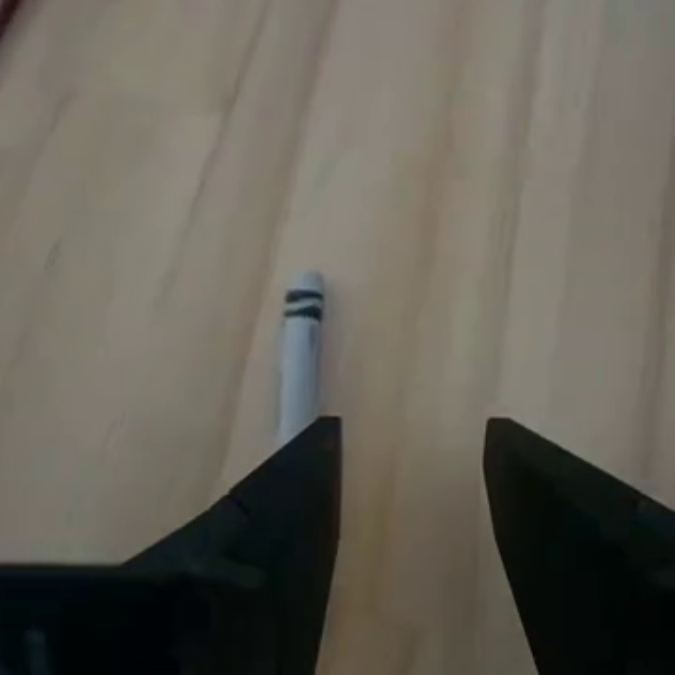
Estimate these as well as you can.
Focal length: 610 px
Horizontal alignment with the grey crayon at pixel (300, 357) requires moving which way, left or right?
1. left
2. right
1. left
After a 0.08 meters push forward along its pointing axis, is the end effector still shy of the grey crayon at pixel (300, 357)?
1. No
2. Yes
1. No
